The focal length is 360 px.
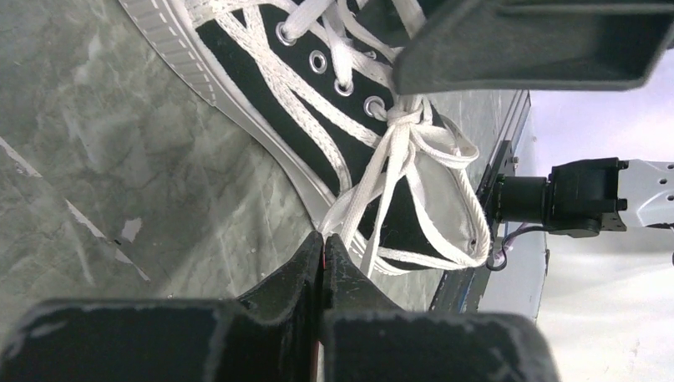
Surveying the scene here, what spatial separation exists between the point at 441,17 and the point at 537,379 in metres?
0.098

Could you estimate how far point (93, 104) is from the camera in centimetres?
12.6

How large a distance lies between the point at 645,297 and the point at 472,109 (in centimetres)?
107.9

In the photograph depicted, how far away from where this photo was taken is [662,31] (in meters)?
0.104

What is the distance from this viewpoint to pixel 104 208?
0.130 m

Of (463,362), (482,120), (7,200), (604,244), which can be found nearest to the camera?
(463,362)

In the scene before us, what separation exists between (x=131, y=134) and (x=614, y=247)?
4.081 feet

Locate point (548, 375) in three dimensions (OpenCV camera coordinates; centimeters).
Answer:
(1.8, 1.6, 3.0)

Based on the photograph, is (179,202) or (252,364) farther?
(179,202)

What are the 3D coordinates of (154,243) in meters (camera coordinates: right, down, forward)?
(-0.073, 0.021, 0.144)

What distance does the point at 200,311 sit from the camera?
1.33 inches

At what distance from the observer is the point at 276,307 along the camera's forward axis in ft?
0.248

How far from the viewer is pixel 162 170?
146 millimetres

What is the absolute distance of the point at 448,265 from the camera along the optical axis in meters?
0.187

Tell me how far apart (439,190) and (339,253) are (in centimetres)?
7.4

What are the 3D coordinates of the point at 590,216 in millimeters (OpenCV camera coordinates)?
(289, 30, 404)

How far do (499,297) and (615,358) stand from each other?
3.871 ft

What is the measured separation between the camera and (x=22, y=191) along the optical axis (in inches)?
4.42

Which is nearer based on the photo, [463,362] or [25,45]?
[463,362]

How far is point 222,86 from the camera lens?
0.463 ft

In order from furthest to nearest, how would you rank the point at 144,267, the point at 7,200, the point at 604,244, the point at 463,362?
the point at 604,244
the point at 144,267
the point at 7,200
the point at 463,362

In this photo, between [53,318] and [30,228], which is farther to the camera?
[30,228]
